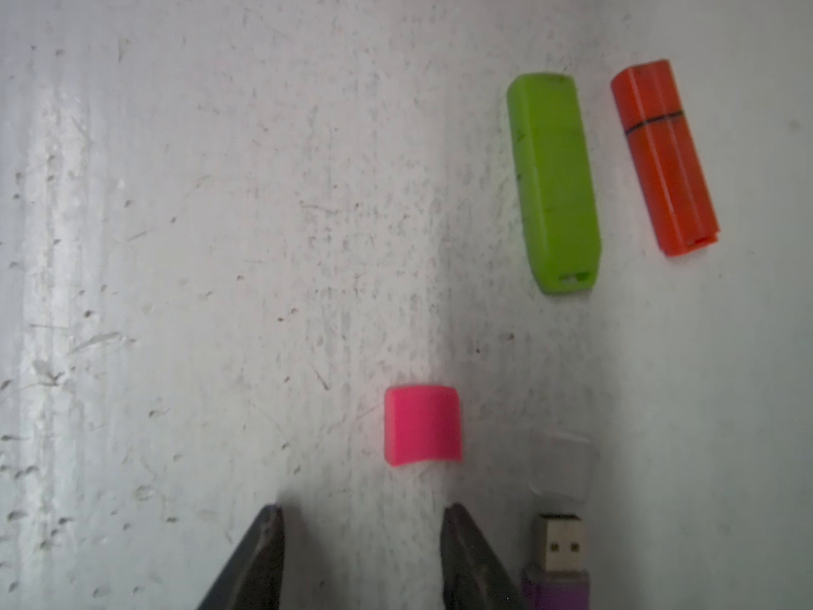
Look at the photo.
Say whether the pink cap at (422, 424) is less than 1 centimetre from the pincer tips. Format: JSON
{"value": false}

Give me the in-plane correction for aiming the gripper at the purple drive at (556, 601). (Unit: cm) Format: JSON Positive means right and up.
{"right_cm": 4.9, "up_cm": -2.5}

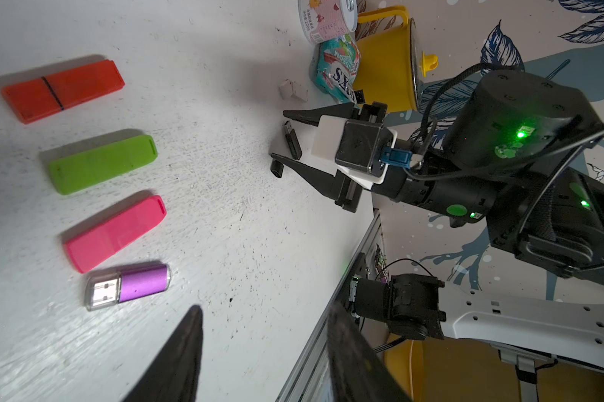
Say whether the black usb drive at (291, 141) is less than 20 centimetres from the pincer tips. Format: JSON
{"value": false}

